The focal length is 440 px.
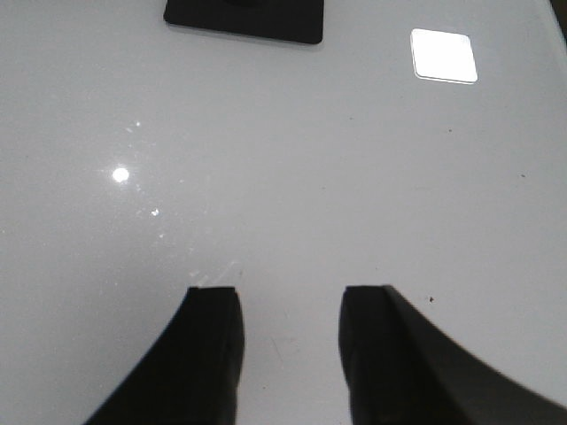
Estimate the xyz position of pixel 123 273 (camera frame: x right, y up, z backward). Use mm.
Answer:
(-116, -52, -325)

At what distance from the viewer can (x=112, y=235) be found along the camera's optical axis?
1.105 ft

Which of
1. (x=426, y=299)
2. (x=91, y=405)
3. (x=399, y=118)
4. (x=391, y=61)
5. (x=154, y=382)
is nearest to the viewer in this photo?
(x=154, y=382)

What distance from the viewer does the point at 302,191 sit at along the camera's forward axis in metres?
0.376

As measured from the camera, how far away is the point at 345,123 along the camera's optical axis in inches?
16.39

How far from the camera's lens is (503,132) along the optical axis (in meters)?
0.435

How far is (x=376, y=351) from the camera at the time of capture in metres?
0.090

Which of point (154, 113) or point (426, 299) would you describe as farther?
point (154, 113)

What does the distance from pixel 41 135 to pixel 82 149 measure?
3.7cm

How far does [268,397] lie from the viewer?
0.977 feet

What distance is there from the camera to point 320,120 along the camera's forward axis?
0.414m

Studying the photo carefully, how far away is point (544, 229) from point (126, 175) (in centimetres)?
36.4

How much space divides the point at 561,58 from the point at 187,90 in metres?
0.418

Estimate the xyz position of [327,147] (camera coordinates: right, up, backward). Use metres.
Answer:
(0.043, 0.051, -0.401)

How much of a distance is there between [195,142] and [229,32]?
0.140 metres

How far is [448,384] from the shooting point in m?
0.071

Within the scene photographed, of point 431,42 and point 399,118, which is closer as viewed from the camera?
point 399,118

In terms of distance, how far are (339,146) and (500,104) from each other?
0.608 feet

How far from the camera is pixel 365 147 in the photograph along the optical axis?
0.406 m

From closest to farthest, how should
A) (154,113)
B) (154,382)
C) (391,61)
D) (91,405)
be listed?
(154,382)
(91,405)
(154,113)
(391,61)

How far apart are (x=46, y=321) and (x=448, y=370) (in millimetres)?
301

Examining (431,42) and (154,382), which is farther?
(431,42)

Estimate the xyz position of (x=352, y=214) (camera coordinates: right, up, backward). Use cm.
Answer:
(6.1, -1.1, -37.1)
